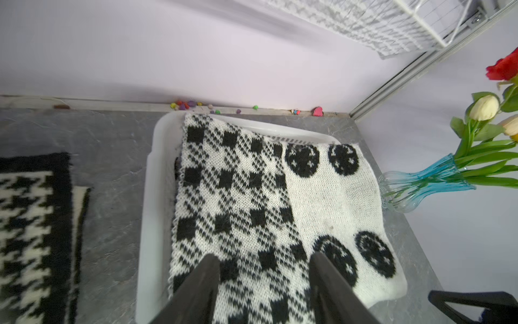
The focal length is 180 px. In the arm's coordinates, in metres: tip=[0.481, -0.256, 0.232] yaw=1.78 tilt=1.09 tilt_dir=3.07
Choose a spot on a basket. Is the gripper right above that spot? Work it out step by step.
Basket: at (160, 186)
Spot straight below the gripper: (189, 272)
Offset right in the picture ≈ -0.059 m
Offset up in the picture ≈ 0.072 m
Picture right, in the arm's axes = (cos(yaw), sin(yaw)) = (cos(1.78), sin(1.78)) = (-0.208, 0.978)
Picture up, in the arm's axes = (-sin(yaw), cos(yaw)) = (-0.978, -0.208)
Move = offset right × picture right + offset up × picture up = -0.059 × (-0.208, 0.978) + 0.072 × (-0.978, -0.208) = (-0.058, -0.073) m
Target = tip + move = (0.481, -0.256) + (-0.058, -0.073) = (0.423, -0.329) m
Length of the move = √((-0.058)² + (-0.073)²) = 0.093 m
Lined up (within 0.02 m)? 0.093 ≥ 0.02, so no
